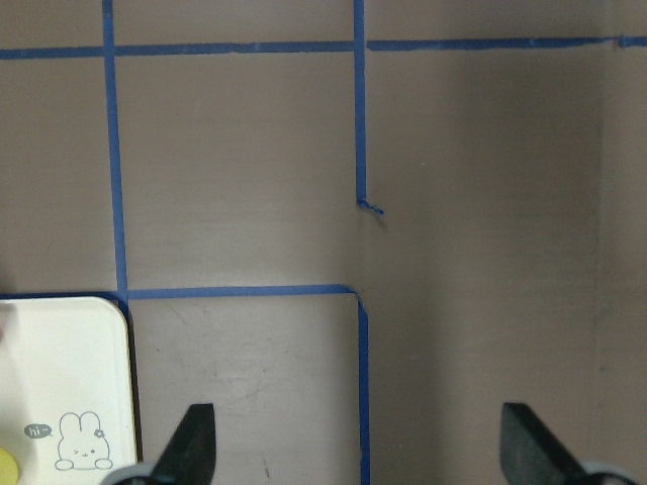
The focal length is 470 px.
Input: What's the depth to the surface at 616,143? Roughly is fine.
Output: 461mm, roughly.
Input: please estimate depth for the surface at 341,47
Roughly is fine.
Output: It's 447mm away.
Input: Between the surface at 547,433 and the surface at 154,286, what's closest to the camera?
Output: The closer one is the surface at 547,433.
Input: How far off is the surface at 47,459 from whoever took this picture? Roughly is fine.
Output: 492mm or so.
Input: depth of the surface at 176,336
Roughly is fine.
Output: Approximately 481mm.
